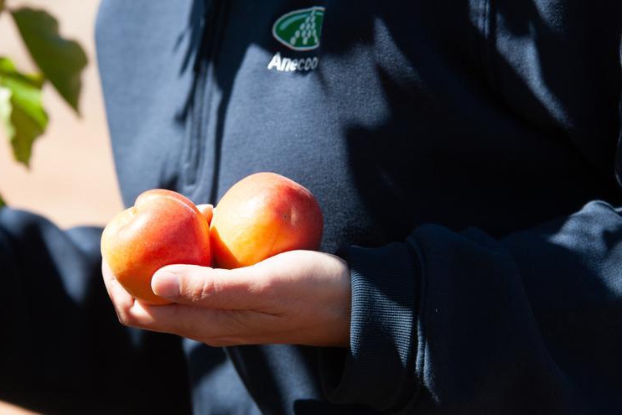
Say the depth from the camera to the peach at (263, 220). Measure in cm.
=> 72.6 centimeters, roughly.
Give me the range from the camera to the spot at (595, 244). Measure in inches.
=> I'd say 28.8 inches.
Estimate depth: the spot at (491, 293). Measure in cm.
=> Looks like 70.3 centimeters.
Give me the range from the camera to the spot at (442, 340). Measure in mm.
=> I'd estimate 695 millimeters.
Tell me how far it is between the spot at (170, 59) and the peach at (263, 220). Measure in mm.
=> I'd say 211 millimeters.
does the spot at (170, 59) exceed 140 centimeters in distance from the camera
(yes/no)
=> No.
